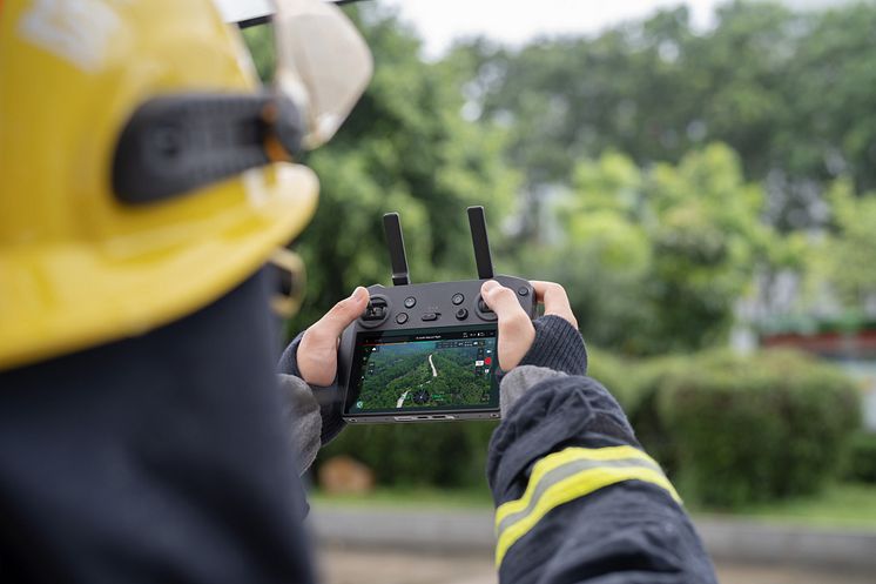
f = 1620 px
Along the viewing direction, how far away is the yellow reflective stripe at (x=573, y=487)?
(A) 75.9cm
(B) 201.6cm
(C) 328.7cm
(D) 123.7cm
D
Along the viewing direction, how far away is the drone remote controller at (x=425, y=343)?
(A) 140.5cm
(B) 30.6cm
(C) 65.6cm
A
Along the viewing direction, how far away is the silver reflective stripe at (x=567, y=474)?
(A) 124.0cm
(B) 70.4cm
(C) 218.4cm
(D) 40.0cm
A
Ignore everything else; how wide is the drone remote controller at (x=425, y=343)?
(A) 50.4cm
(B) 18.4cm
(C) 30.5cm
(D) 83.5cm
B
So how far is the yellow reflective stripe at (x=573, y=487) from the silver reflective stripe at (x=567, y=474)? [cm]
1.1cm
